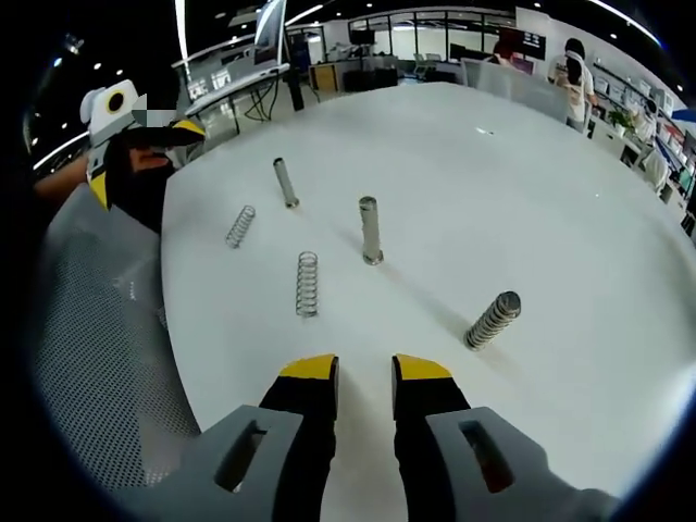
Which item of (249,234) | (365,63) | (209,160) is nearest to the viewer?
(249,234)

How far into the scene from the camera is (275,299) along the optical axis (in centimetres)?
17.4

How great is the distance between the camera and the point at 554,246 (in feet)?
0.577

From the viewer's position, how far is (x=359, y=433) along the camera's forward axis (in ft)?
0.354

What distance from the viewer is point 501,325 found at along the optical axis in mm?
104

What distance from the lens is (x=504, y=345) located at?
0.426ft

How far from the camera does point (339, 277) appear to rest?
0.182 m

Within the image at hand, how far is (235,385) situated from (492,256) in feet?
0.757

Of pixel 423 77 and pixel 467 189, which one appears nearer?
pixel 467 189

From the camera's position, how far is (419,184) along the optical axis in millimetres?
254

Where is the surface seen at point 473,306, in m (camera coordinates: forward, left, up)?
(0.153, -0.085, -0.037)

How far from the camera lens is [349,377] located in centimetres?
13.2

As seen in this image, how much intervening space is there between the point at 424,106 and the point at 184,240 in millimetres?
607

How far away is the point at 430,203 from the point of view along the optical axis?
22.9 cm

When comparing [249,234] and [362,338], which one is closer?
[362,338]

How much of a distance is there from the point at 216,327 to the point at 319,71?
5911mm

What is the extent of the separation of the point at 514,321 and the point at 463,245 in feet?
0.266

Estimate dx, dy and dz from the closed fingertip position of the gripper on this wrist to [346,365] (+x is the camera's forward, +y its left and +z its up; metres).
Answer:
(0.012, 0.011, -0.009)

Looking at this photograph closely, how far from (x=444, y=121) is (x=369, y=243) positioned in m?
0.403

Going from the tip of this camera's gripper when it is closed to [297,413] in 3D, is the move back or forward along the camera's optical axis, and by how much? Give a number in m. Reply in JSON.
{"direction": "back", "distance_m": 0.066}

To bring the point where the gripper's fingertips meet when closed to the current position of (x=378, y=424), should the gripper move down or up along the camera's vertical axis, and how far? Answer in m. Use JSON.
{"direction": "down", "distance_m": 0.038}

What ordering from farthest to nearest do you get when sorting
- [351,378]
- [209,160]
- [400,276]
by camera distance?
[209,160], [400,276], [351,378]

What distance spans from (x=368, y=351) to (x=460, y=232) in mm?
136

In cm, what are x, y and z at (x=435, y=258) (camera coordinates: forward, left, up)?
(18.4, -6.4, -0.2)

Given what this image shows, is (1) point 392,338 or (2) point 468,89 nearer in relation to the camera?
(1) point 392,338

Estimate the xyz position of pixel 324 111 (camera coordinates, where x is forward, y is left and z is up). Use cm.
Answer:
(52.0, 8.7, 38.1)

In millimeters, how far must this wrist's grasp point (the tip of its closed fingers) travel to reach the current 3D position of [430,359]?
44
